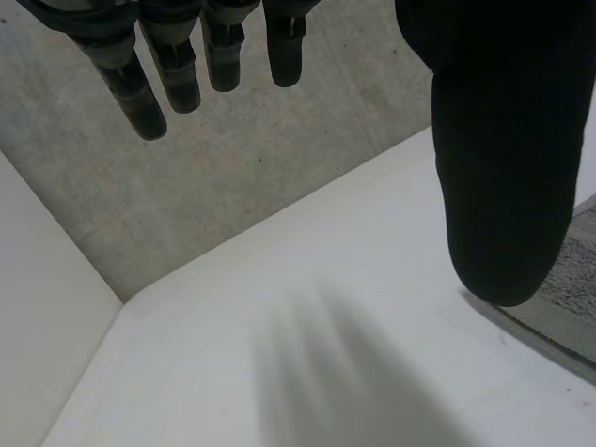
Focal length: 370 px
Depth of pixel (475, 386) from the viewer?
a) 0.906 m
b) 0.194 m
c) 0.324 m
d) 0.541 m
b)
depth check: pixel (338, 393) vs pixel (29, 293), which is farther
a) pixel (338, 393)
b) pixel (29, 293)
b)
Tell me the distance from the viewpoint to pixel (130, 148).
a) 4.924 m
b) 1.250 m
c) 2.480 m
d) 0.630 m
d)
